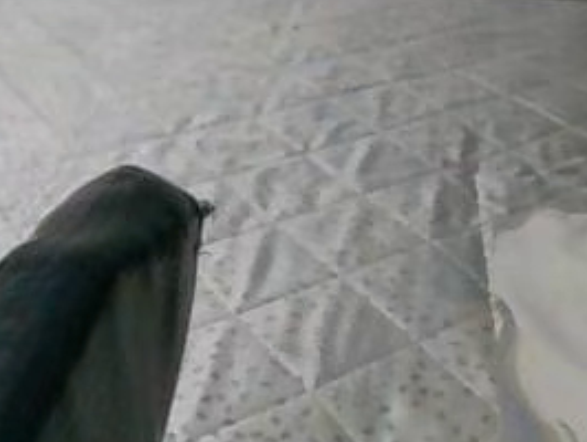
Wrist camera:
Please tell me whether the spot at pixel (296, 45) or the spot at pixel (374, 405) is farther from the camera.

spot at pixel (296, 45)

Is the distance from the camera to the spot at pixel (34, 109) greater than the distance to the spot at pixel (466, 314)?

yes

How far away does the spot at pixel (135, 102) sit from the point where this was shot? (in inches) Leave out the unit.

39.9

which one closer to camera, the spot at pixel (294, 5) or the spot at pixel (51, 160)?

spot at pixel (51, 160)

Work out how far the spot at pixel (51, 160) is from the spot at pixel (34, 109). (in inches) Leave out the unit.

4.6

